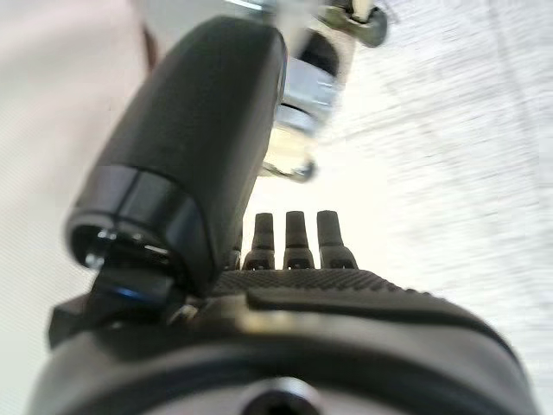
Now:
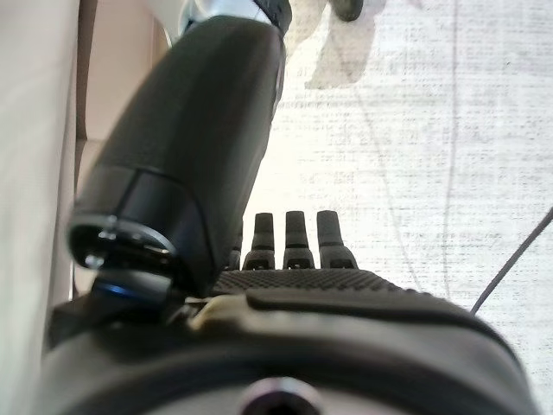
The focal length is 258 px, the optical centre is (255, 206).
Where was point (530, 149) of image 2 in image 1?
out of view
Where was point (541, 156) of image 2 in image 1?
out of view
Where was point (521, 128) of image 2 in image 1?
out of view
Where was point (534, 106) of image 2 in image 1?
out of view
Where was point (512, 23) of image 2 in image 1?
out of view
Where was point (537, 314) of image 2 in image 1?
out of view
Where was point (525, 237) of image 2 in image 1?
out of view
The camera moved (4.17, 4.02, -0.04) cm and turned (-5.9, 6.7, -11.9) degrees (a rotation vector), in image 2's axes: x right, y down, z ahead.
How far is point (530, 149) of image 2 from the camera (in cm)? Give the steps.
Match in image 1: out of view, so can't triangulate
Depth by eye ~ 55.1 cm
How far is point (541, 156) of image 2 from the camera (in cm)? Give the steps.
Match in image 1: out of view, so can't triangulate
Depth by eye ~ 55.1 cm
